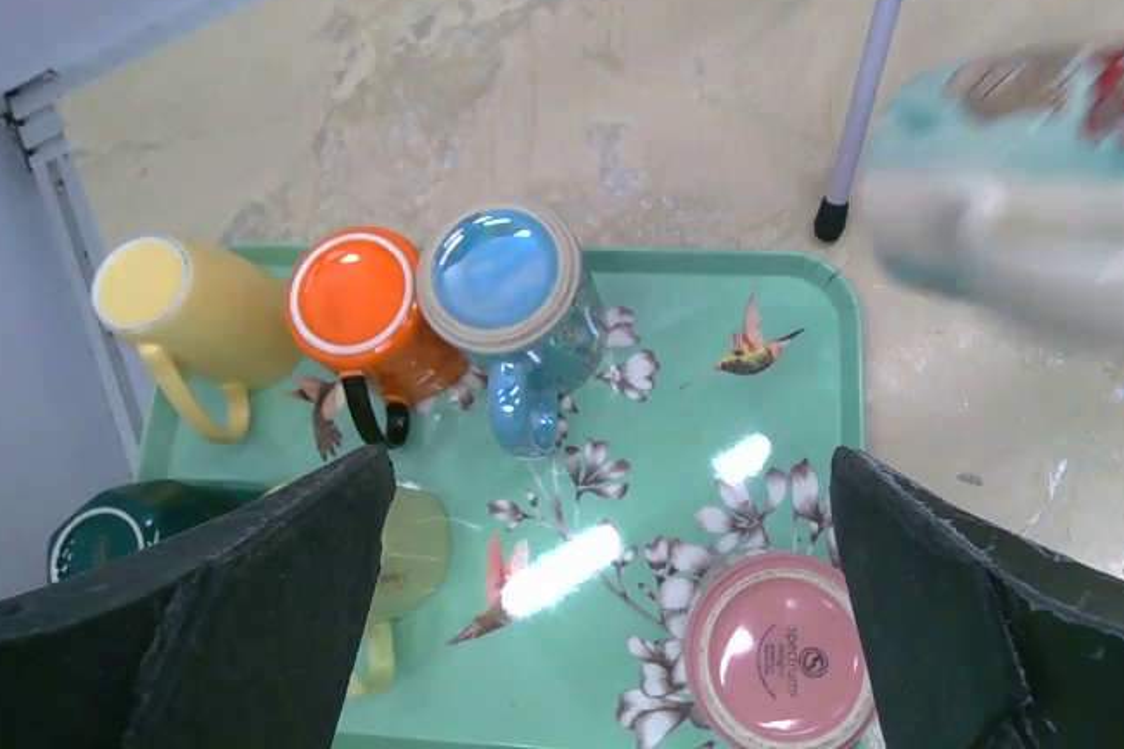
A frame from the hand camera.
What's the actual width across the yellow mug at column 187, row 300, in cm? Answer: About 8.0 cm.
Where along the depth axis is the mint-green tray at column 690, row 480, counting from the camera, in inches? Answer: About 17.5 in.
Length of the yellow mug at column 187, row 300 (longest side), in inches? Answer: About 4.6 in.
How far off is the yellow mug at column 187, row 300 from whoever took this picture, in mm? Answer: About 389 mm.
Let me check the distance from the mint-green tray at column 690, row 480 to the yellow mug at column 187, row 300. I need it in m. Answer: About 0.293 m.
